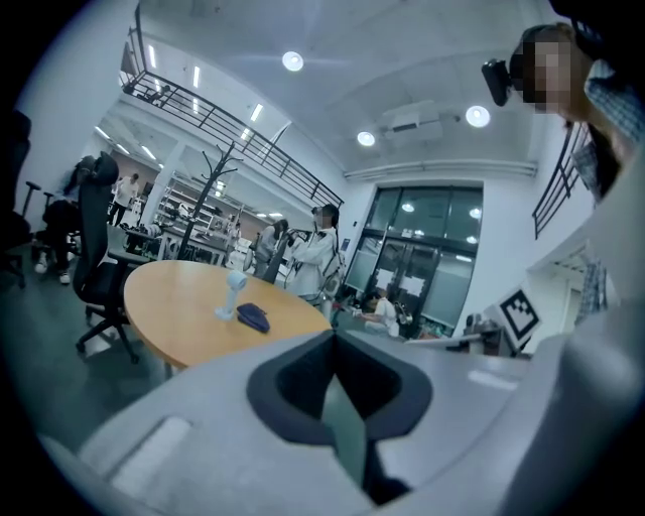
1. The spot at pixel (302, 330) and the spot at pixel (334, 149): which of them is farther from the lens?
the spot at pixel (334, 149)
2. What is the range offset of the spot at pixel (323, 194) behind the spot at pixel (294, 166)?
approx. 0.78 m
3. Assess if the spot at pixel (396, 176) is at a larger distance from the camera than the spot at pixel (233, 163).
yes
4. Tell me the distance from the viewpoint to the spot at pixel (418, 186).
approx. 3.94 m
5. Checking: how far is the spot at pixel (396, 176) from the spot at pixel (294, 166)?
approx. 3.01 m
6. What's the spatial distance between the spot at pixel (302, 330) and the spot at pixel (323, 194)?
approx. 4.74 m
